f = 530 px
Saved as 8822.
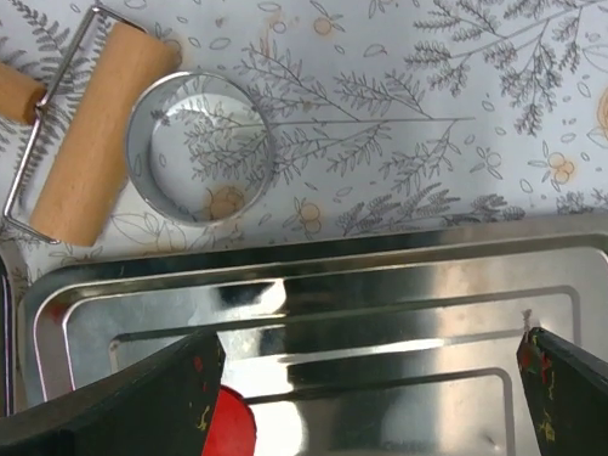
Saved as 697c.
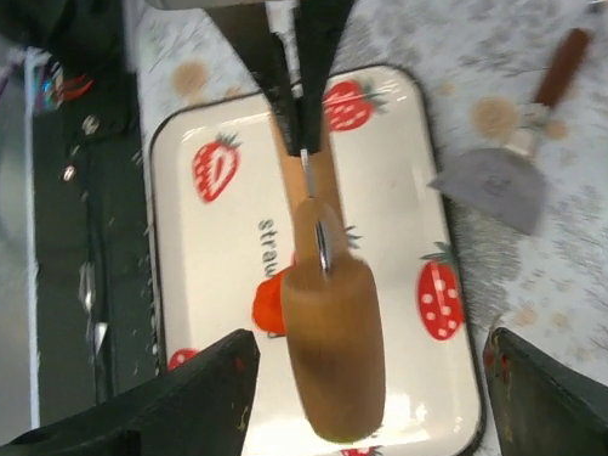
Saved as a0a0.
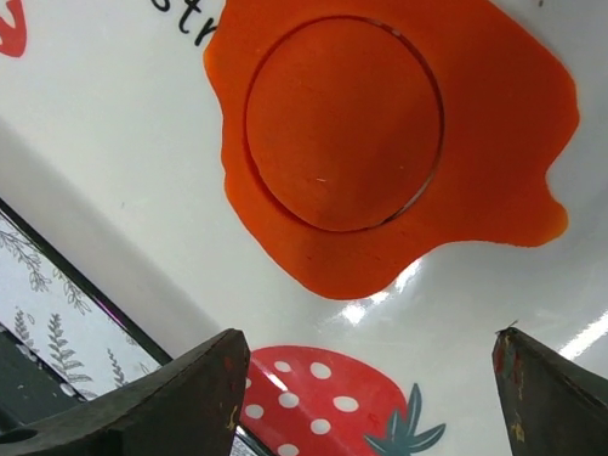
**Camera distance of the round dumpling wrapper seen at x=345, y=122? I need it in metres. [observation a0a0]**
0.166 m

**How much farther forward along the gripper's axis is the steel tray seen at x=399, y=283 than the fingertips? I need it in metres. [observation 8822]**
0.104 m

